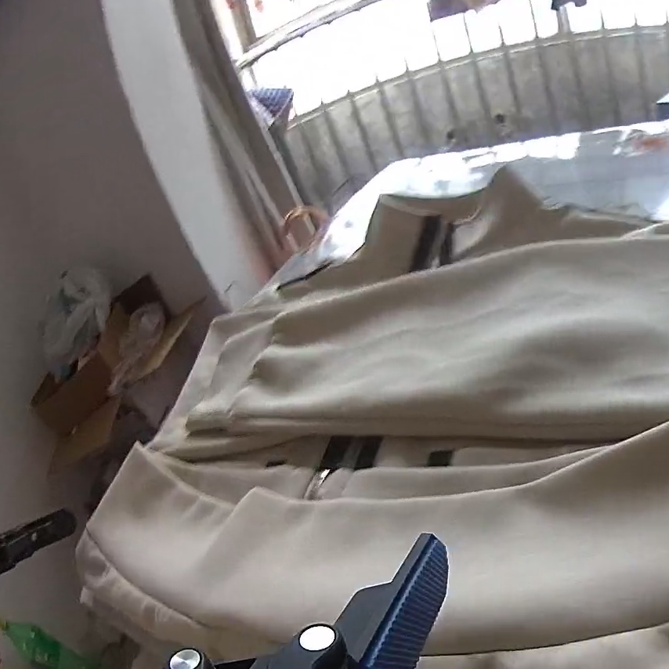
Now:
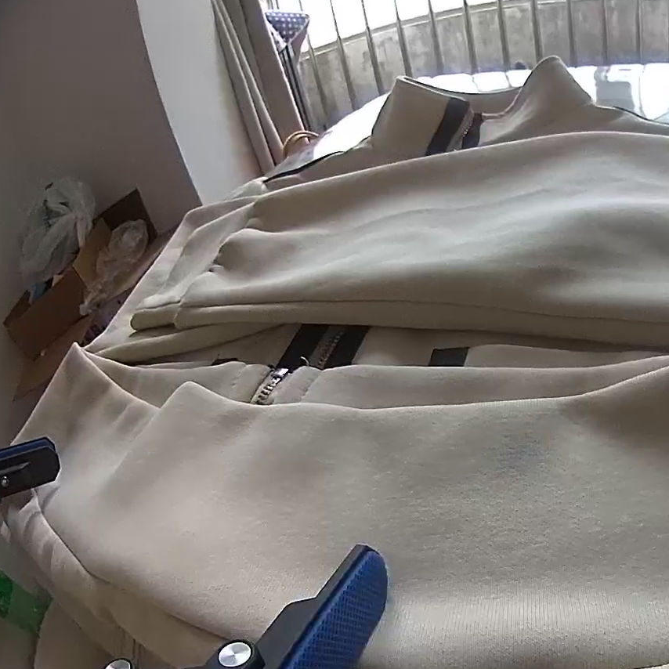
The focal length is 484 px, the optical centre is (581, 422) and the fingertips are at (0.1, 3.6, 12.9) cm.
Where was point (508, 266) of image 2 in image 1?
[475, 390]
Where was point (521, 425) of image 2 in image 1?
[490, 506]
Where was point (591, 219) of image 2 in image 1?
[532, 342]
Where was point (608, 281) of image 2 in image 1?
[544, 394]
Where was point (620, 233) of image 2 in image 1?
[553, 351]
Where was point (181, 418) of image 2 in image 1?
[255, 513]
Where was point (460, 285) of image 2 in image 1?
[443, 405]
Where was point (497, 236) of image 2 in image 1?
[466, 362]
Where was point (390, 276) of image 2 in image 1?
[393, 401]
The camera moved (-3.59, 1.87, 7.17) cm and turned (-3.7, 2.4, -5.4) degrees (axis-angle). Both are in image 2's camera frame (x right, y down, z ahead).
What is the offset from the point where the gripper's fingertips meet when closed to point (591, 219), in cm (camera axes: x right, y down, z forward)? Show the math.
Match in image 1: (532, 342)
Lens distortion: too large to triangulate
Estimated depth ≈ 18.2 cm
Right of the camera ≈ 0.4 cm
Down from the camera ≈ -8.1 cm
From the fingertips = (right, down, depth) - fingertips = (0.4, -8.1, 18.2) - (0.1, 3.6, 12.9) = (0.3, -11.7, 5.3) cm
Is that point where the fingertips would close? no
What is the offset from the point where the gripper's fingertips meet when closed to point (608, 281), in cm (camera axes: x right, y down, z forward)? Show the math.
Match in image 1: (544, 394)
Lens distortion: small
Corrected for the turn = (544, 394) rotated by (3.7, -2.4, 5.4) degrees = (528, 358)
Parallax in x = 528 - 608 = -80 px
Pixels from centre = 528 - 581 = -53 px
Depth = (focal length × move right - pixels from centre × move ahead) / parallax = (484 × (-3.59) - (-53) × 7.17) / (-80) = (-1737.56 - (-380.01)) / (-80) = -1357.55 / (-80) = 17.0 cm
Right of the camera ≈ 1.0 cm
Down from the camera ≈ -5.1 cm
From the fingertips = (right, down, depth) - fingertips = (1.0, -5.1, 17.0) - (0.1, 3.6, 12.9) = (0.9, -8.7, 4.1) cm
Is that point where the fingertips would close? no
